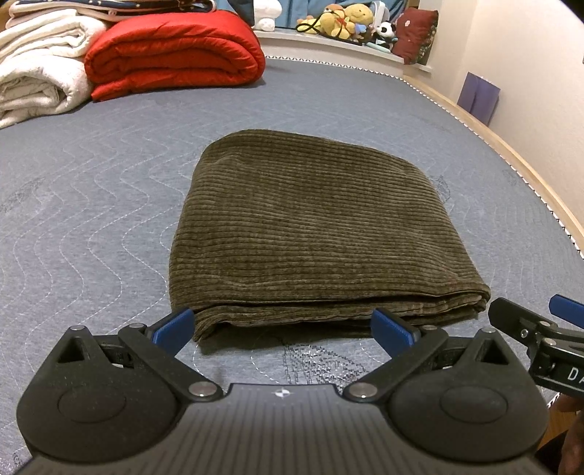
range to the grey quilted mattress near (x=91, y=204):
0.328 m
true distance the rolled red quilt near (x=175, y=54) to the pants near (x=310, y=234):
0.721 m
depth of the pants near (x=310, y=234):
0.252 m
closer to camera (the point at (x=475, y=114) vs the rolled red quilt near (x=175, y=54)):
The rolled red quilt near (x=175, y=54)
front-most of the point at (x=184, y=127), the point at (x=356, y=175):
The point at (x=356, y=175)
